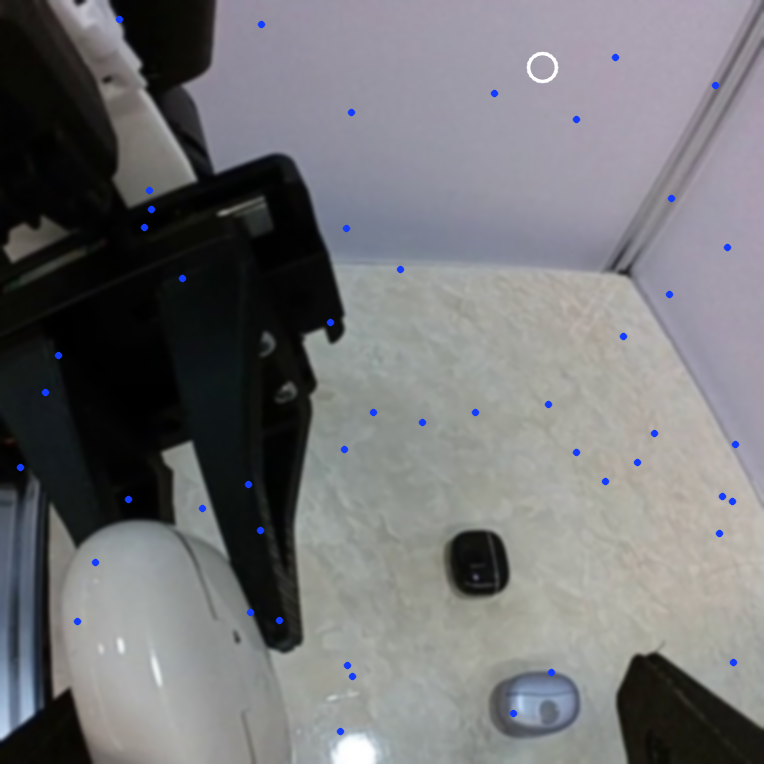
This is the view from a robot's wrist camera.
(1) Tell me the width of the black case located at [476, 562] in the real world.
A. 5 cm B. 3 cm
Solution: A
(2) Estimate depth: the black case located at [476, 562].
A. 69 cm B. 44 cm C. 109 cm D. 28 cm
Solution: B
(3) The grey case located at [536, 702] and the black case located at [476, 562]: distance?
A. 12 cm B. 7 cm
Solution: A
